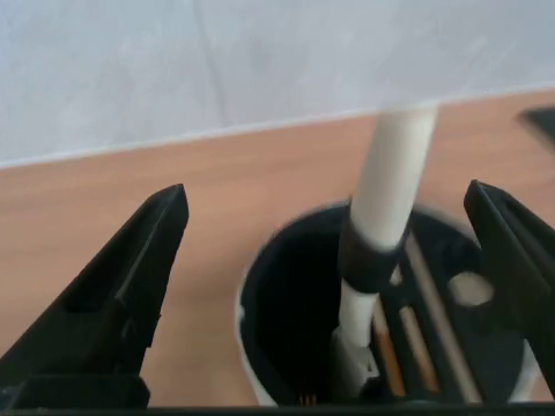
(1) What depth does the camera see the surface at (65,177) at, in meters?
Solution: 0.612
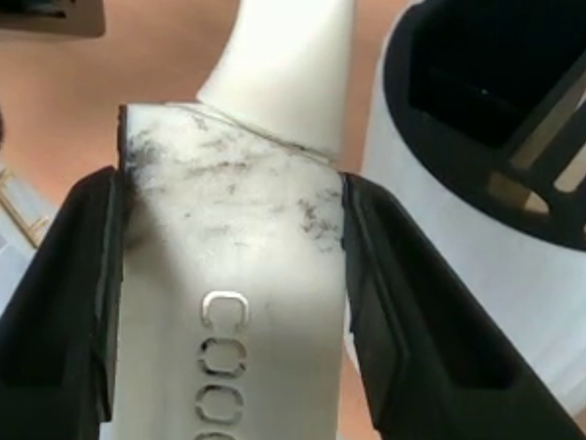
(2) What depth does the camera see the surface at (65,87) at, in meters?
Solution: 0.531
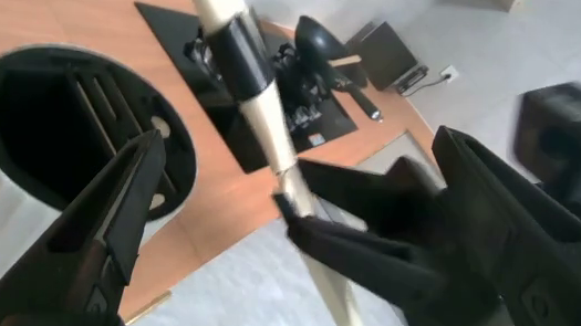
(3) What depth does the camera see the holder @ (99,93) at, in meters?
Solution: 0.213
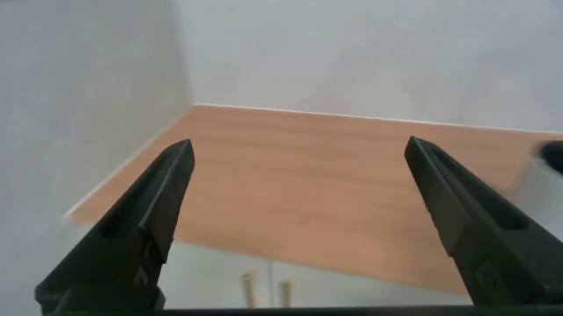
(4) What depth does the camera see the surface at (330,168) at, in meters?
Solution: 0.724
